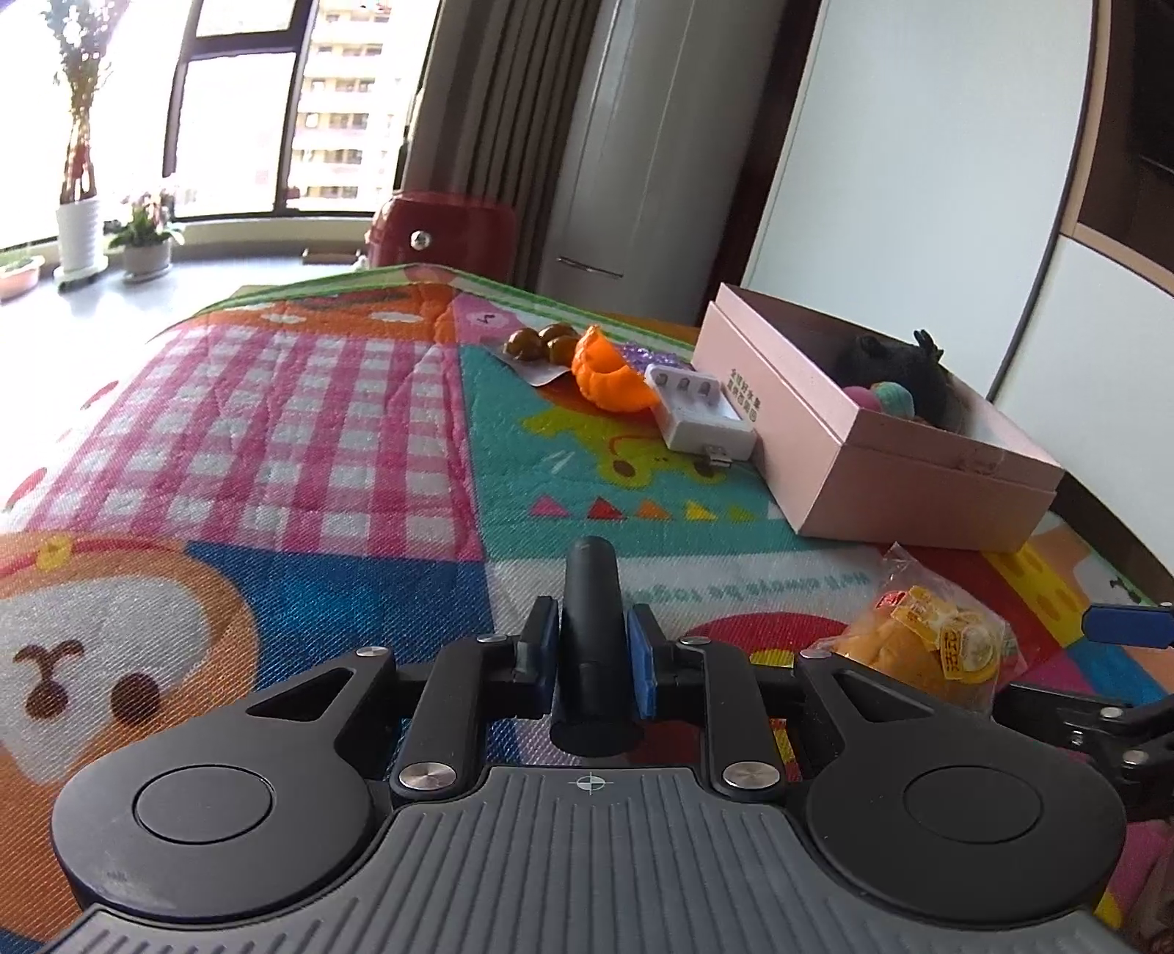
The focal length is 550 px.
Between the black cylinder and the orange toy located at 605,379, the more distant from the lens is the orange toy.
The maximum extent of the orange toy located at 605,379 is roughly 5 cm.
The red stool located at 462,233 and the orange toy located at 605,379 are 63 cm apart.
